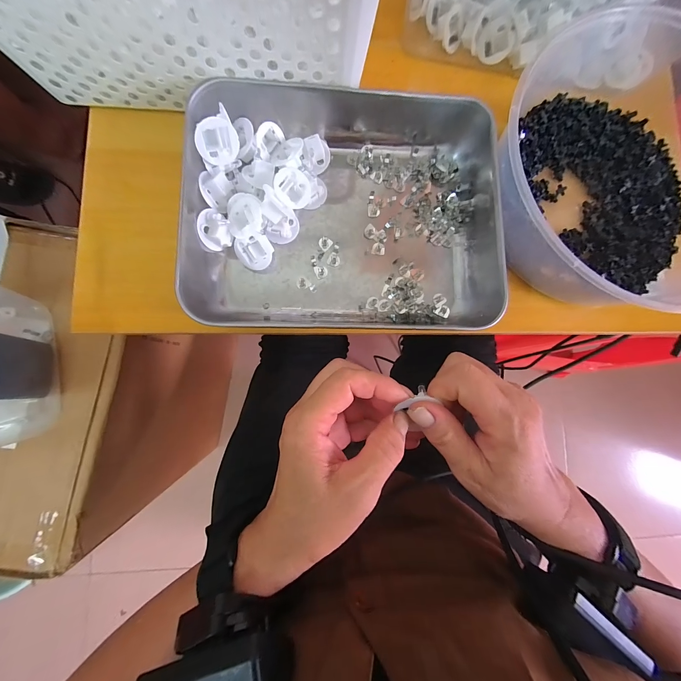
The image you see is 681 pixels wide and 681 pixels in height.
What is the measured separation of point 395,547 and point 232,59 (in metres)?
0.382

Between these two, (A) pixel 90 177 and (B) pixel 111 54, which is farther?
(A) pixel 90 177

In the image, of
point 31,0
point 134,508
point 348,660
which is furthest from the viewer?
point 134,508

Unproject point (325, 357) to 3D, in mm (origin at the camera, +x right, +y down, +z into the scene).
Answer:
(-23, 27, 447)

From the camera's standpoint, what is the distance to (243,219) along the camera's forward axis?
0.236 m

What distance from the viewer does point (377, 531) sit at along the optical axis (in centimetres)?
22.8

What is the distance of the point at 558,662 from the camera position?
145 mm

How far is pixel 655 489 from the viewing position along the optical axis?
1520 mm

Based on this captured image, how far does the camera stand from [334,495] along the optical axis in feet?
0.496

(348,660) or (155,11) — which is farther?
(155,11)

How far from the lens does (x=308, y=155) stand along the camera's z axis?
0.855 feet

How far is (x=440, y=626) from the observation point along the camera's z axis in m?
0.150

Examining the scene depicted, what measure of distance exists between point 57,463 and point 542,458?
0.416 metres

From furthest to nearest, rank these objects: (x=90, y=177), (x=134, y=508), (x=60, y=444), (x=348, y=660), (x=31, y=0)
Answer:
1. (x=134, y=508)
2. (x=60, y=444)
3. (x=90, y=177)
4. (x=31, y=0)
5. (x=348, y=660)

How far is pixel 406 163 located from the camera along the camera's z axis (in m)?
0.280

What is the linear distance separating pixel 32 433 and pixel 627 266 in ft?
2.003

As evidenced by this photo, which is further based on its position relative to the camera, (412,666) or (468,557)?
(468,557)

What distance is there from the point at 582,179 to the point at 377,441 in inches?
13.30

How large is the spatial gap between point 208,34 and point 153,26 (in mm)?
34

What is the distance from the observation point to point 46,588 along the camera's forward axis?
61.5 cm

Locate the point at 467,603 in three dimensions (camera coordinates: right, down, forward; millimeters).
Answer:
(75, 155, 170)

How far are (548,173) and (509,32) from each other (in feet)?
0.451

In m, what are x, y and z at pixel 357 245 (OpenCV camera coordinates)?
(0.016, -0.089, 0.268)
